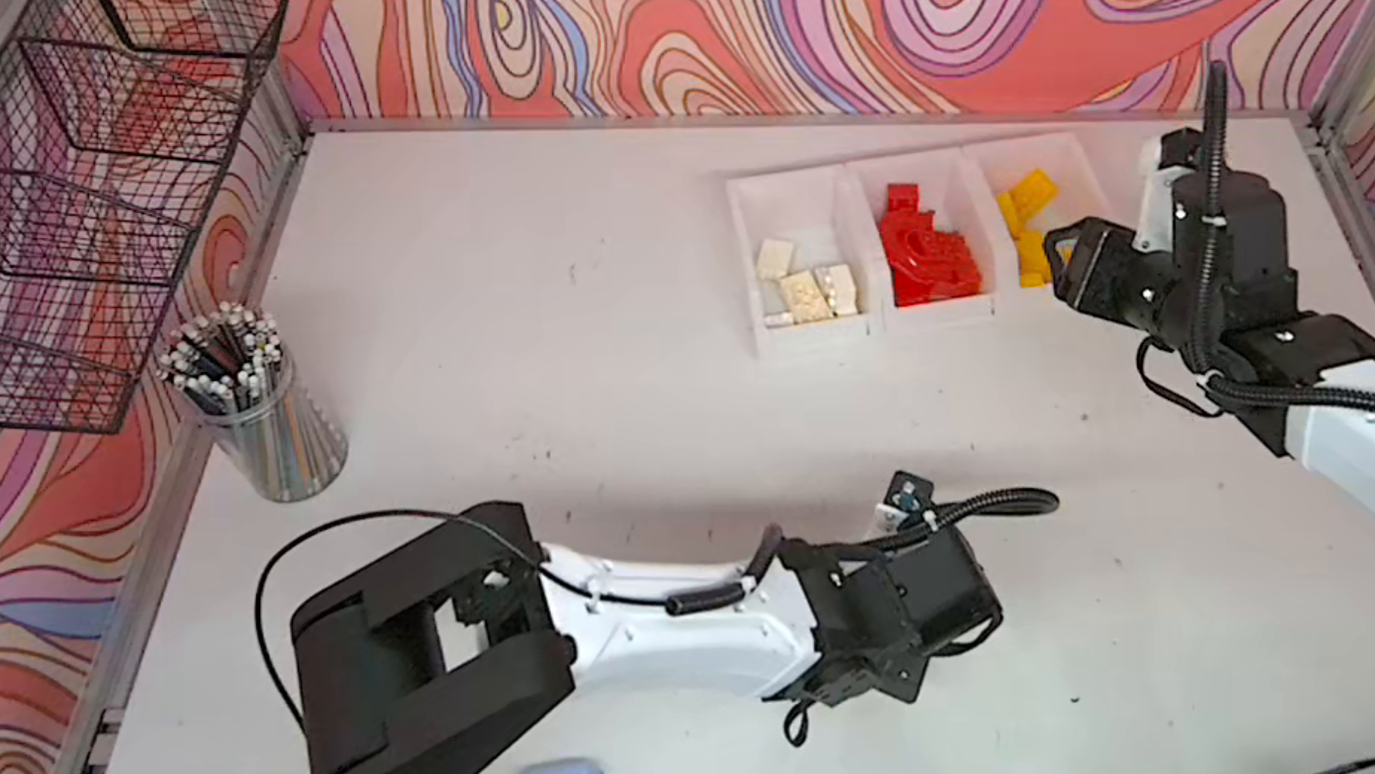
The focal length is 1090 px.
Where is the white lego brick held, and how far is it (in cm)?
(807, 301), 106.4 cm
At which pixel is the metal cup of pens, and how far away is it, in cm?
(228, 366), 85.2 cm
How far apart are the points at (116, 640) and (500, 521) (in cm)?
64.1
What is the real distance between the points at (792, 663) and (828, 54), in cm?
78.1
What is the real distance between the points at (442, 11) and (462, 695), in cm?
87.8
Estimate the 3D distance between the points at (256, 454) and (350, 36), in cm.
49.9
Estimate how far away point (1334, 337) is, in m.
0.63
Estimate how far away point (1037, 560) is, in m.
0.93
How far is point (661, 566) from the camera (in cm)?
54.0
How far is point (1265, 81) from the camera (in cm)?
127.2
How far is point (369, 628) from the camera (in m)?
0.49
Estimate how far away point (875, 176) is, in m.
1.11
